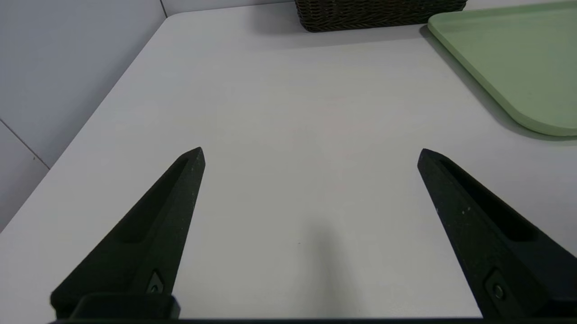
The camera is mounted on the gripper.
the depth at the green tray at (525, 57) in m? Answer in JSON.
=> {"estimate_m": 0.332}
